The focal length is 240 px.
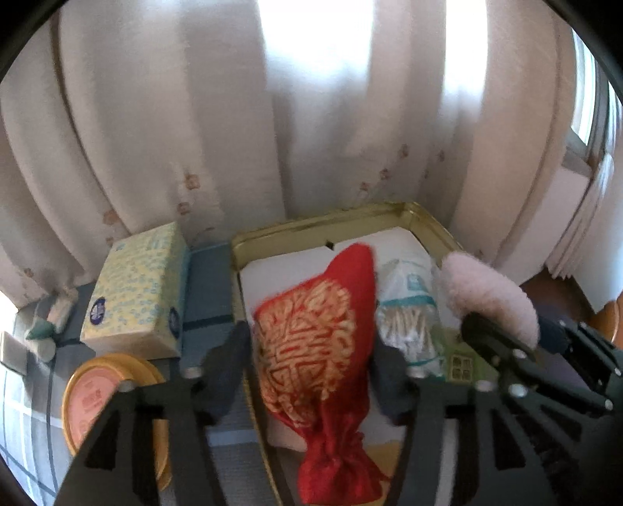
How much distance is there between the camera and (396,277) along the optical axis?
0.162m

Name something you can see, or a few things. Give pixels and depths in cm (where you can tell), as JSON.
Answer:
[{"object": "gold-rimmed tin", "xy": [331, 219], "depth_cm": 22.0}, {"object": "red drawstring pouch", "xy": [311, 311], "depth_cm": 9.4}, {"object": "tissue box", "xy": [136, 292], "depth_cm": 14.5}, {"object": "round gold-rimmed lid", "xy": [101, 396]}]

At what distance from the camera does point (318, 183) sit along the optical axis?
0.241m

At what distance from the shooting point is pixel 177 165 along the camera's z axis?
0.174 m

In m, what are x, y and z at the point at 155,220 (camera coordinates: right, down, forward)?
(-0.152, -0.046, 0.205)

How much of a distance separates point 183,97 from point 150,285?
0.146m

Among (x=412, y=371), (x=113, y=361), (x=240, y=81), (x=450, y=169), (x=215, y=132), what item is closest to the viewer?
(x=412, y=371)

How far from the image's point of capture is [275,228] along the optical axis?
0.205 meters

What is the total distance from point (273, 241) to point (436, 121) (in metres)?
0.223

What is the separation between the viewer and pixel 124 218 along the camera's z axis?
188mm

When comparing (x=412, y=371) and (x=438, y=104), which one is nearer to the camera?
(x=412, y=371)

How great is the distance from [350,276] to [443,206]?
0.868ft

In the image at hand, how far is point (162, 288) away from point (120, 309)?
1.57 inches

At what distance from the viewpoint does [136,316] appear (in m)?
0.132

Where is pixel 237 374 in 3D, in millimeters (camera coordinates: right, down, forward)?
(-27, 44, 86)

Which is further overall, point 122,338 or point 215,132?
point 215,132

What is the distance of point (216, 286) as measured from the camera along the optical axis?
211mm

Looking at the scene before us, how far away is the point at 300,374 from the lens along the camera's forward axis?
0.272ft
